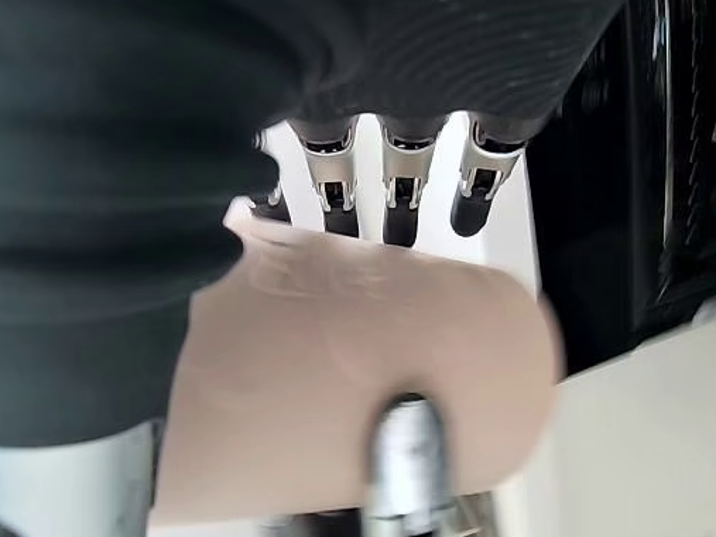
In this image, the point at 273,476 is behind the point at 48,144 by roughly 10 centimetres.
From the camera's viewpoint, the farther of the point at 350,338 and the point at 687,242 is the point at 687,242.
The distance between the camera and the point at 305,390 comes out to 14 centimetres.
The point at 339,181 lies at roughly 16 centimetres from the camera.
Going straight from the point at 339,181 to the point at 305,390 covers 7 centimetres.
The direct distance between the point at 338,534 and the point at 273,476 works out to 5 centimetres.
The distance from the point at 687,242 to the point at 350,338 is 44 centimetres.
